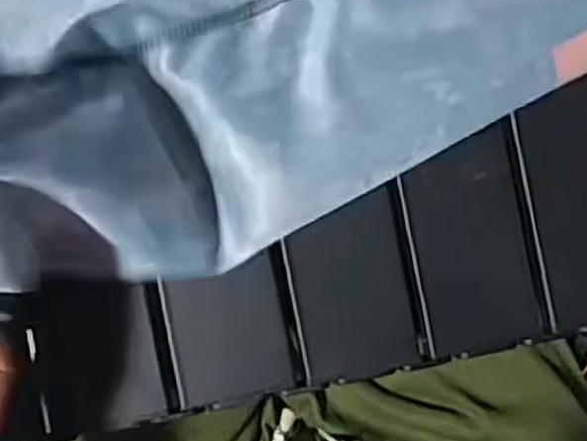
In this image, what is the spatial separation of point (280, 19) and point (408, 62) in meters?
0.058

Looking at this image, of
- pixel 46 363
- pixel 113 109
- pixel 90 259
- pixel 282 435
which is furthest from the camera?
pixel 282 435

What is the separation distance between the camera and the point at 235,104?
32.1 cm

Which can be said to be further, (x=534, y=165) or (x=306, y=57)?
(x=534, y=165)

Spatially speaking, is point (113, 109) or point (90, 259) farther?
point (90, 259)

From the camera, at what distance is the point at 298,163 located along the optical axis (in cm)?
32.0

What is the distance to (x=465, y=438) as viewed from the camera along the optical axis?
1.393 feet

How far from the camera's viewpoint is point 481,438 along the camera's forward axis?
0.424 m

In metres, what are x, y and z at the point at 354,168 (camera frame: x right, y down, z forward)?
(0.026, -0.022, 0.326)

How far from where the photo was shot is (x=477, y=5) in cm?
32.2

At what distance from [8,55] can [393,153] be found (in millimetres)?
172

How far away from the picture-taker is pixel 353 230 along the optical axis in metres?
0.354

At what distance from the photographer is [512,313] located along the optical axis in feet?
1.206

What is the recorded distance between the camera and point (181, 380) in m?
0.347

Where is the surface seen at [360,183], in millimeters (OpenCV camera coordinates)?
(28, -16, 329)

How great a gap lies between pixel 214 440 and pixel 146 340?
0.098 meters

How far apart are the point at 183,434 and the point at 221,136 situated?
17.6 cm

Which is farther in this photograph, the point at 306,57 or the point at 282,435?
the point at 282,435

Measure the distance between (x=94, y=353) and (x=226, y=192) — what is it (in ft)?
0.313

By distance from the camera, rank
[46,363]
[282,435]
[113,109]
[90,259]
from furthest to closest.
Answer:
[282,435] → [46,363] → [90,259] → [113,109]

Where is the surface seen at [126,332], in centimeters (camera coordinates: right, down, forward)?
(-7.6, 5.0, 34.3)

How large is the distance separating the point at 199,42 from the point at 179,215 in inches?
3.02

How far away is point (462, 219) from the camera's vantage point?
1.193ft
